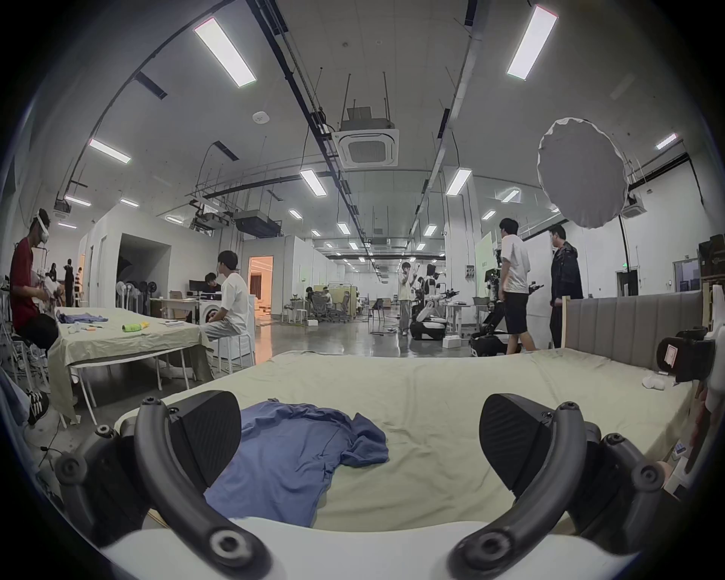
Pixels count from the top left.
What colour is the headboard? Grey
Distance of the spot at pixel (x=308, y=445) from the lens? 0.40 m
Need the closer of the spot at pixel (x=458, y=306) and the spot at pixel (x=544, y=215) to the camera. The spot at pixel (x=458, y=306)
Does the shirt near (x=291, y=450) appear deeper in the image than the spot at pixel (x=241, y=132)? No
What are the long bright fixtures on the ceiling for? They are used to light the room.
Find the depth of the spot at pixel (x=224, y=237). 6.97 m
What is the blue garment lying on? The blue garment is lying on the bed's pale green sheet.
